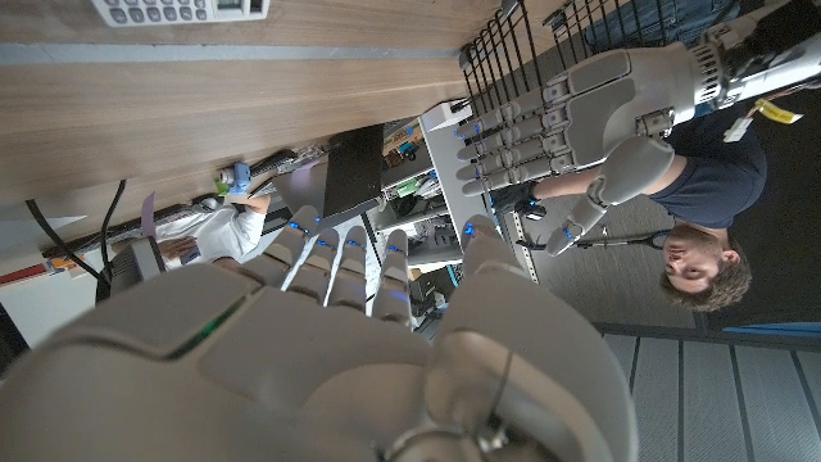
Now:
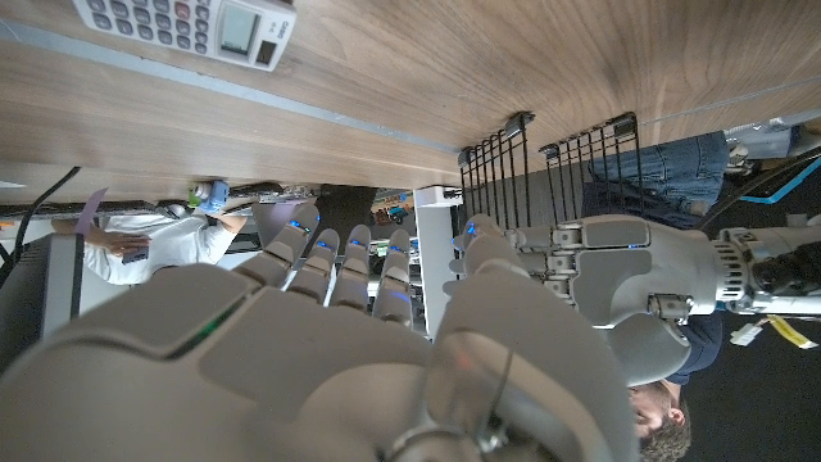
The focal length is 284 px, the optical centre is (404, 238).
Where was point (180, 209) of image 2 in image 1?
[212, 202]
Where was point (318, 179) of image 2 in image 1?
[327, 130]
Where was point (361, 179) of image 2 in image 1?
[366, 117]
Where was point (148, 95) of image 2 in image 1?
[165, 84]
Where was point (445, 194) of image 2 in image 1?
[453, 109]
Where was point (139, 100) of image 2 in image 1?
[159, 92]
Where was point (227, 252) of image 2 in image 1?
[263, 233]
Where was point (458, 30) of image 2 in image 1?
out of view
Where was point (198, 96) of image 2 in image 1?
[206, 71]
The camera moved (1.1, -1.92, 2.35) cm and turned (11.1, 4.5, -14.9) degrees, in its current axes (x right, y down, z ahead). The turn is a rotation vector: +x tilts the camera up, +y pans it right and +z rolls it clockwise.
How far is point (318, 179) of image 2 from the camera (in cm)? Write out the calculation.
In image 1: (327, 130)
Lens distortion: small, but non-square pixels can throw off triangulation
Estimated depth ≈ 52.5 cm
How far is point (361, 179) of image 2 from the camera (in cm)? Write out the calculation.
In image 1: (366, 117)
Lens distortion: small, but non-square pixels can throw off triangulation
Estimated depth ≈ 57.0 cm
